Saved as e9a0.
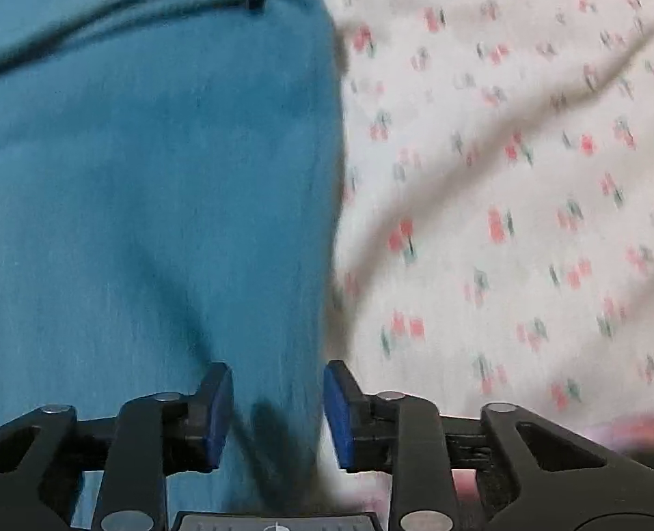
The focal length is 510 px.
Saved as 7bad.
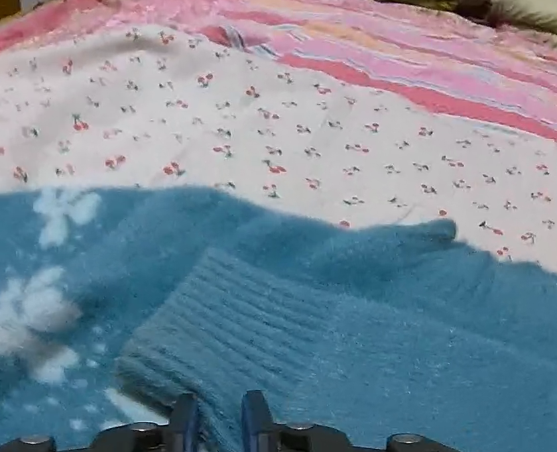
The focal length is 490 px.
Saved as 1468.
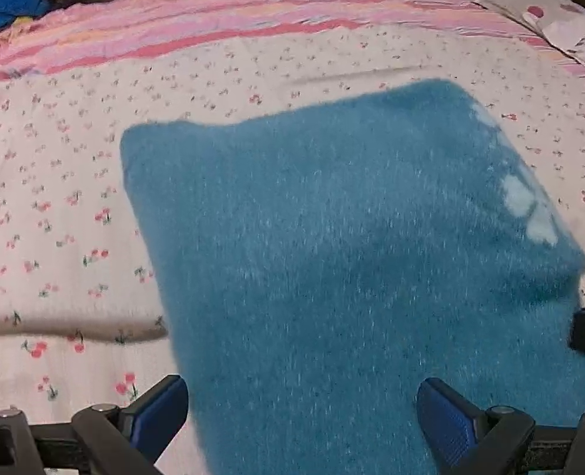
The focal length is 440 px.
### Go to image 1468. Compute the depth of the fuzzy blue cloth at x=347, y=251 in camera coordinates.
176 mm

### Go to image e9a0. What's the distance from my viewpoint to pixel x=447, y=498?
63 mm

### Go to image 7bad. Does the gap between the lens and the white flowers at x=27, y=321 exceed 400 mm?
Nope

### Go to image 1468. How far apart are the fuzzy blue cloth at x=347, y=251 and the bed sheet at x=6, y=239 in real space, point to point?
263 mm

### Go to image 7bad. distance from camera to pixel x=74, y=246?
228 mm

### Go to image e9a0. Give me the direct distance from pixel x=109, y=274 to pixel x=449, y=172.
160 mm

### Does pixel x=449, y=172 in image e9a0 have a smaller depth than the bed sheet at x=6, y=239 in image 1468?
Yep

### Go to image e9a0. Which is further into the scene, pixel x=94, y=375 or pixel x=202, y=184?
Pixel x=202, y=184

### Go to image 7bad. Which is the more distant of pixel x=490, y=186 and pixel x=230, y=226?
Pixel x=490, y=186

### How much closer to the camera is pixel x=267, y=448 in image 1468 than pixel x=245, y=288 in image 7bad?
85 mm

